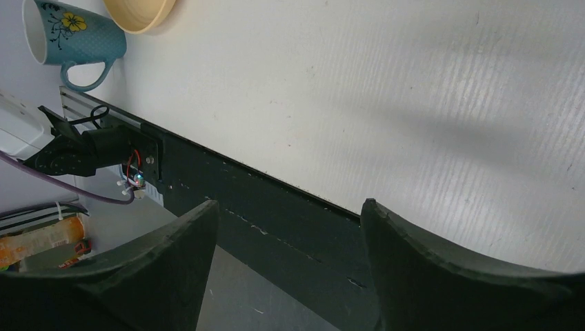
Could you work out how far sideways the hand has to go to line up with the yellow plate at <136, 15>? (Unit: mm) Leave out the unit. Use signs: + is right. -212
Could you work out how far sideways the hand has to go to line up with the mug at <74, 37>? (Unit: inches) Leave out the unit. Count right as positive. -11.4
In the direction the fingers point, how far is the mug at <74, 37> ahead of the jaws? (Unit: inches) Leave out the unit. 11.9
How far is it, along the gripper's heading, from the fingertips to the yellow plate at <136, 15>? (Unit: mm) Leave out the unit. 337
